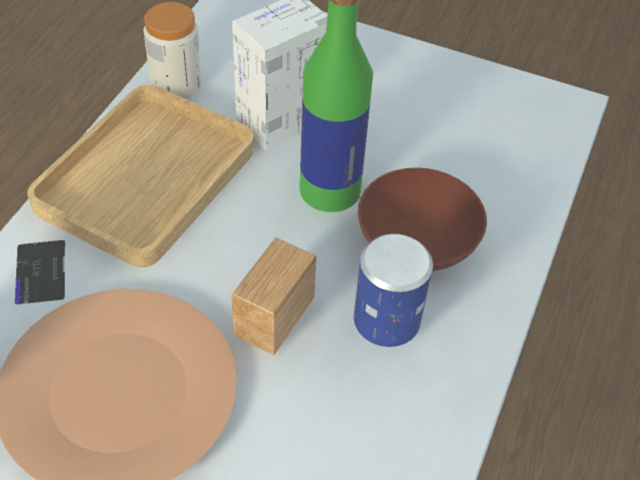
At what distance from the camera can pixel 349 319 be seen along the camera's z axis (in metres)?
1.033

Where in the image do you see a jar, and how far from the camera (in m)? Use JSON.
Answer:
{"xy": [173, 48], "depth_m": 1.176}

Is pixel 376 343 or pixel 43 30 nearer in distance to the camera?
pixel 376 343

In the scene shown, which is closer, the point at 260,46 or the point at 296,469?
the point at 296,469

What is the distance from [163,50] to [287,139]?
0.192m

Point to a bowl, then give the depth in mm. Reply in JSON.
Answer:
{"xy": [425, 212], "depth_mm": 1129}

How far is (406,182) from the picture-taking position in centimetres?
112.5

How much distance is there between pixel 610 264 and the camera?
1.904 m

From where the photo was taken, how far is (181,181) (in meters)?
1.150

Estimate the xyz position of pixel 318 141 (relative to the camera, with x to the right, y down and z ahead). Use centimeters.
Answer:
(-0.2, -11.0, 104.6)

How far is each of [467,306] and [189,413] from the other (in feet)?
1.087

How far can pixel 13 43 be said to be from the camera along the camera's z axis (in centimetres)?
227.0

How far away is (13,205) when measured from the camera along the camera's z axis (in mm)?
1943

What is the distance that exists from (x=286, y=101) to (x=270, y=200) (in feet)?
0.410

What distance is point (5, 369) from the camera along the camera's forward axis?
0.958 metres

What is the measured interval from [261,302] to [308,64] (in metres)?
0.261

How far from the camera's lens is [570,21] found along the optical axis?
2.409 metres

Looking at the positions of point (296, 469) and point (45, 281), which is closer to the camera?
point (296, 469)

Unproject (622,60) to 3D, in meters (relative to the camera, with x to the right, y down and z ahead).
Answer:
(0.749, -0.445, 2.318)
